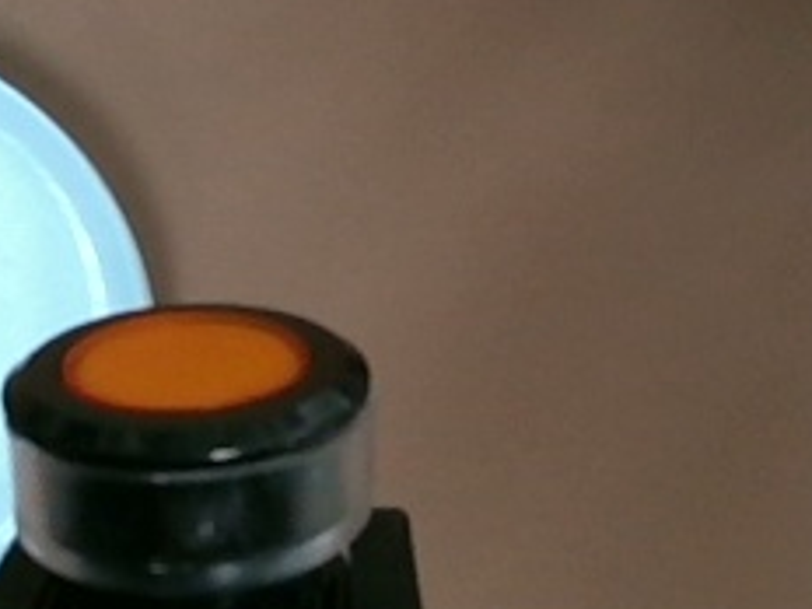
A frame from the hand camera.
### How far should the jaws open to grab the orange switch?
About 32 millimeters.

### Estimate the camera's range to the orange switch.
About 119 millimeters.

